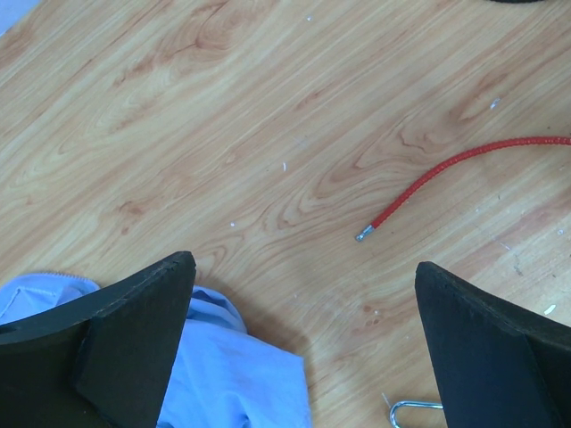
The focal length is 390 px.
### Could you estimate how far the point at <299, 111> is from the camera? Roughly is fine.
317 mm.

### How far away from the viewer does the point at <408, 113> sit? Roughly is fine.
293 mm.

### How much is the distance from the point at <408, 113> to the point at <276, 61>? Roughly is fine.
119 mm.

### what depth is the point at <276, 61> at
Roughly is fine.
326 mm.

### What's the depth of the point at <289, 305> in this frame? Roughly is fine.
305 mm.

